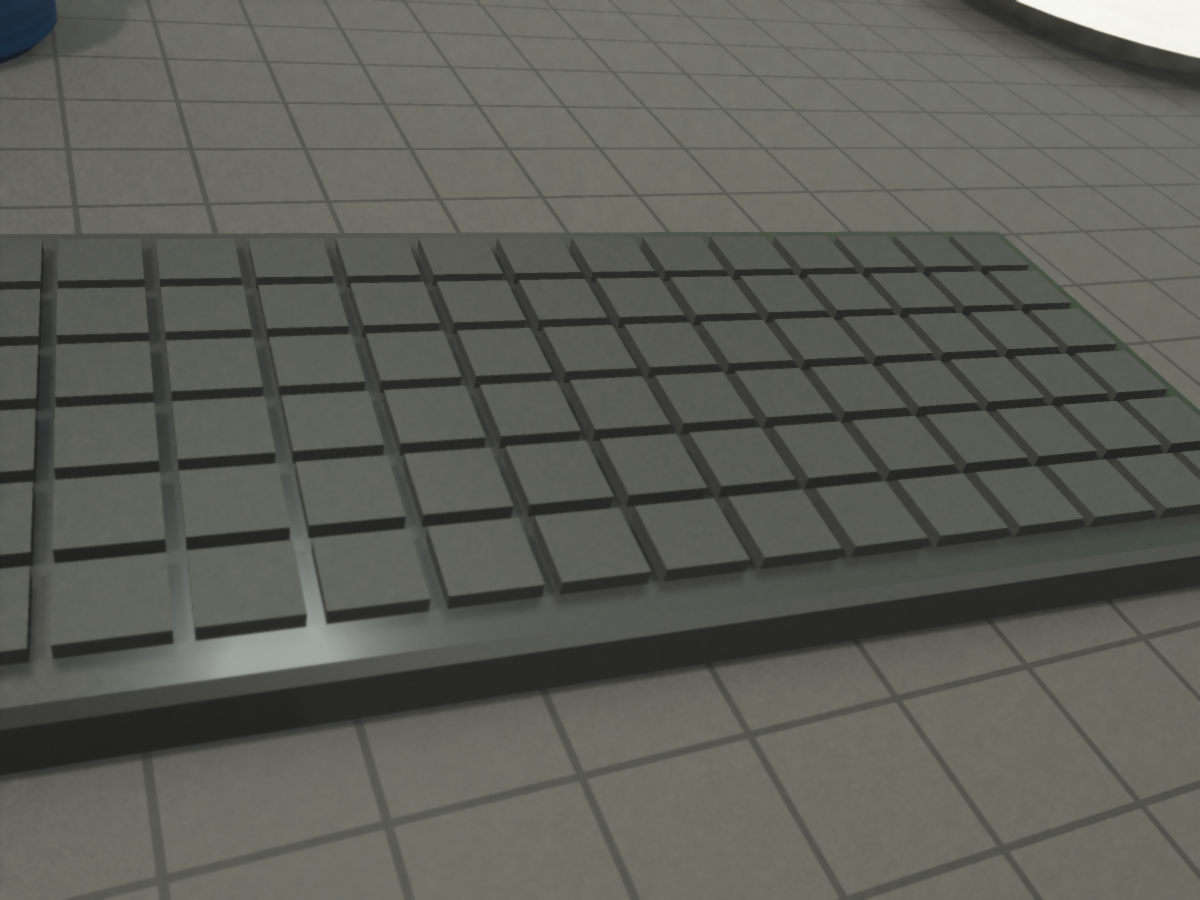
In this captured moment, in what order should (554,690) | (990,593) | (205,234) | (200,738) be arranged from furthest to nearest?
(205,234) > (990,593) > (554,690) > (200,738)

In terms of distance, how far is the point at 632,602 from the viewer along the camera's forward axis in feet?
0.62

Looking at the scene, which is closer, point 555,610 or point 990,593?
point 555,610

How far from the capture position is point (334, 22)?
0.40 m

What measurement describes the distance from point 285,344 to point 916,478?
5.03 inches

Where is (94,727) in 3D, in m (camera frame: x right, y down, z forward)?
(-0.070, 0.039, 0.158)

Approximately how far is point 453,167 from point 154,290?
0.12 metres

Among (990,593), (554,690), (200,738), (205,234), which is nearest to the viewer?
(200,738)

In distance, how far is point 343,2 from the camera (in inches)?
16.49

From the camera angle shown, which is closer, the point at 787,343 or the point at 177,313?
the point at 177,313

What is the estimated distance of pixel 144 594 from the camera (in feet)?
0.55

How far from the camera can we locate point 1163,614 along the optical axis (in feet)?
0.77

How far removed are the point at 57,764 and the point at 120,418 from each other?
0.06 m

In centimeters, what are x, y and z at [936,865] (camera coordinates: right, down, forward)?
(5.3, 6.5, 17.7)

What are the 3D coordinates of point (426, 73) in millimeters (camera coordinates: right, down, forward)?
(-59, -127, 382)

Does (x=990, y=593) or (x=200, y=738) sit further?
(x=990, y=593)

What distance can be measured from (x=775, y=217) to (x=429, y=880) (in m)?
0.24

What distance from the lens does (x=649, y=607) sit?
0.620 ft

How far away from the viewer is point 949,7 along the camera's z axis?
1.872 ft

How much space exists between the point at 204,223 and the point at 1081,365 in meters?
0.22

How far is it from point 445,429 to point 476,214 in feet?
0.39

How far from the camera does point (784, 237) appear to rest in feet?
0.98

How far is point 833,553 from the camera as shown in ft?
0.68
